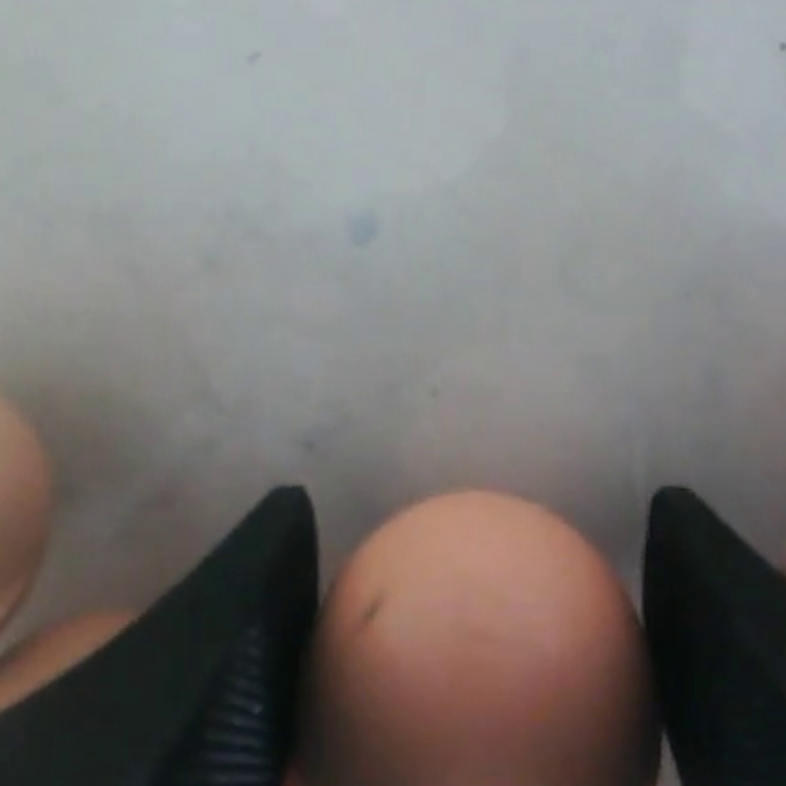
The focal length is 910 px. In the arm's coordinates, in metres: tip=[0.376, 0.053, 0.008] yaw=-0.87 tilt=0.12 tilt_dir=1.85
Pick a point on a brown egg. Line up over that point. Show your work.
Brown egg: at (482, 660)
Where the gripper would land: (493, 551)
Offset right in the picture ~ 0.002 m
Offset up in the picture ~ 0.007 m (measured in the arm's xy plane; from this camera angle, the point appears below the landing spot)
Picture right, in the arm's axes = (cos(yaw), sin(yaw)) = (cos(-0.87), sin(-0.87)) = (0.645, -0.764)
Picture up, in the arm's axes = (-sin(yaw), cos(yaw)) = (0.764, 0.645)
Move = offset right * picture right + offset up * picture up = 0.002 * (0.645, -0.764) + 0.007 * (0.764, 0.645) = (0.007, 0.003) m
Goal = tip + move = (0.376, 0.053) + (0.007, 0.003) = (0.383, 0.056) m
Distance to move = sqrt(0.007**2 + 0.003**2) = 0.008 m
Lined up to begin with (within 0.02 m)? 0.008 < 0.02, so yes
